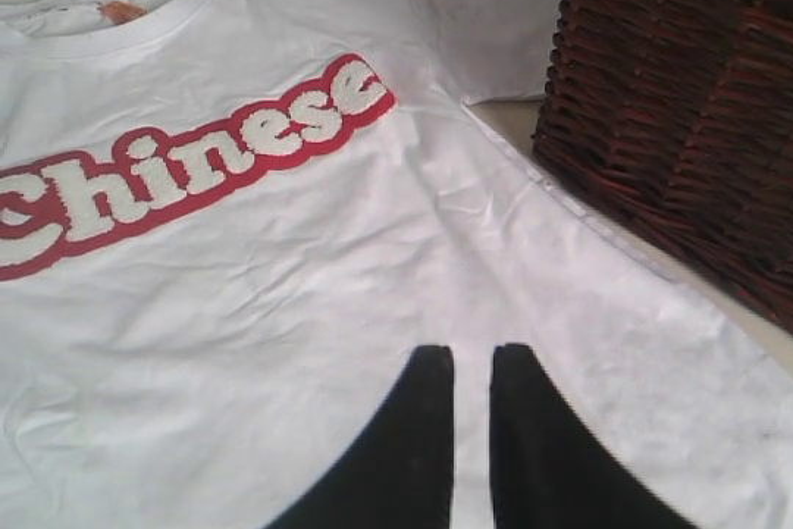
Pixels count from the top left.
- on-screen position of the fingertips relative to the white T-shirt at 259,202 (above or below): below
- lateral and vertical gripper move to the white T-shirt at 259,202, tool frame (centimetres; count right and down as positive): -13.8, 10.0
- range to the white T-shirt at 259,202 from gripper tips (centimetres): 39.6
